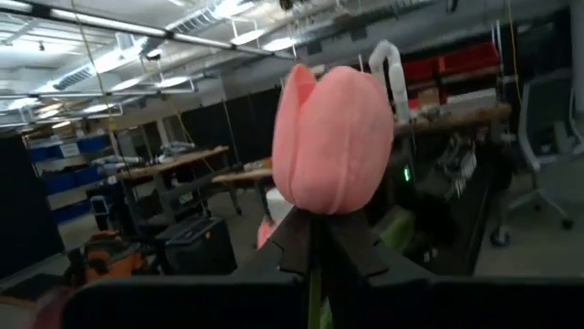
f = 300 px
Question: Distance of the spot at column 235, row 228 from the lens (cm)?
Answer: 342.6 centimetres.

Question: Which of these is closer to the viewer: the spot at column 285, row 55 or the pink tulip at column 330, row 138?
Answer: The pink tulip at column 330, row 138.

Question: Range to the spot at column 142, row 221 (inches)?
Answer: 129.7 inches.

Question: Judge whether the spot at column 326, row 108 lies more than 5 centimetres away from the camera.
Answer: Yep.

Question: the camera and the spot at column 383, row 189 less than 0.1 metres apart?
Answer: Nope.

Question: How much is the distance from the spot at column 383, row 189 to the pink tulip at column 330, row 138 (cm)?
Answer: 17.7 centimetres.

